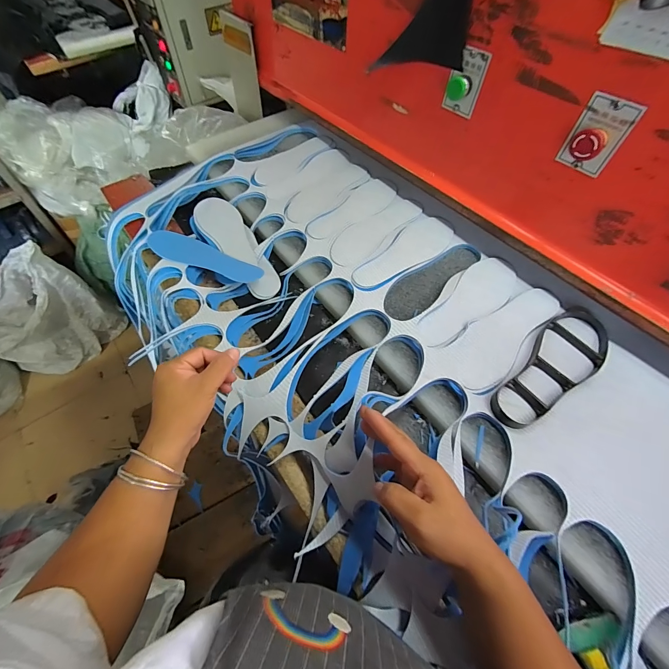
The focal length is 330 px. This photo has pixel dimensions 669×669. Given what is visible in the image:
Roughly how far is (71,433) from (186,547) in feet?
2.589

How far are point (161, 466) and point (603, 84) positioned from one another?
0.655 meters

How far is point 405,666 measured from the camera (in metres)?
0.239

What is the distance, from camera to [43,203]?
1.290 m

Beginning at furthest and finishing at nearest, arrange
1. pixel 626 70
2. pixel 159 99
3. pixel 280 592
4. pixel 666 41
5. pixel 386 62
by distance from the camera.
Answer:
pixel 159 99, pixel 386 62, pixel 626 70, pixel 666 41, pixel 280 592

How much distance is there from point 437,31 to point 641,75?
27.8 cm

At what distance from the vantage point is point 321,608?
25.3 centimetres

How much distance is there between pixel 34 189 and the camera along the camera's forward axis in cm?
125.2

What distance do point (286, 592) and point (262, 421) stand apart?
0.766 feet

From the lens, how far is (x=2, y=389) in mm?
1384

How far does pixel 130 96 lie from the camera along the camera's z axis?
1.419 meters

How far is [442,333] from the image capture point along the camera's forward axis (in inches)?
21.89

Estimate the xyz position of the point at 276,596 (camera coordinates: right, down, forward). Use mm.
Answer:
(-43, 187, 251)

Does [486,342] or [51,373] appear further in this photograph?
[51,373]

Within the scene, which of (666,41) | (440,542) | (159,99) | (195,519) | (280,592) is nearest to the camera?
(280,592)

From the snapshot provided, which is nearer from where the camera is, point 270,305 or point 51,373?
point 270,305

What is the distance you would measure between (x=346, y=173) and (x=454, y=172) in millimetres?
261

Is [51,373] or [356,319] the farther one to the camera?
[51,373]

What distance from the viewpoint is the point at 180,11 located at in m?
1.030

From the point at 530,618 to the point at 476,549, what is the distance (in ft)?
0.202

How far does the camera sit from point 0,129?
1.174 meters

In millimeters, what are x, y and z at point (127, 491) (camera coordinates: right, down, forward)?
(-194, 145, 308)

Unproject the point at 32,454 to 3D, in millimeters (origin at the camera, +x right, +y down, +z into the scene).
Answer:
(-1288, 505, 1365)
